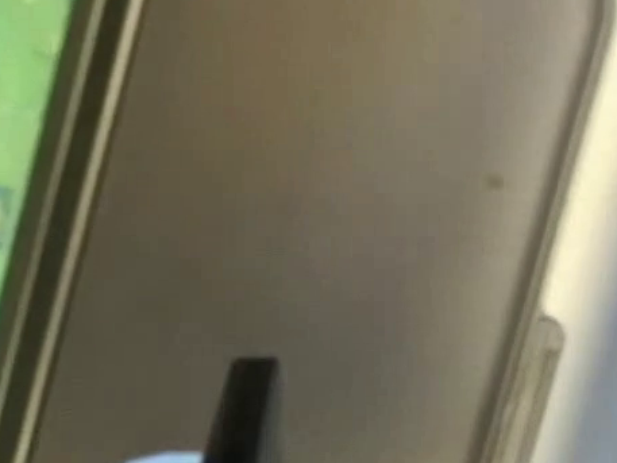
Depth reading at pixel [546, 213]?
About 218 mm.
does pixel [398, 88] sit further than 130 mm away from the lens
Yes.
What's the 3D distance pixel [546, 213] to pixel [508, 398]?
About 43 mm.
How far off is pixel [130, 16] from whoever took this picture?
About 245 mm.
Find the depth of pixel [397, 64].
About 229 mm.
Say the depth of pixel [508, 398].
About 222 mm.
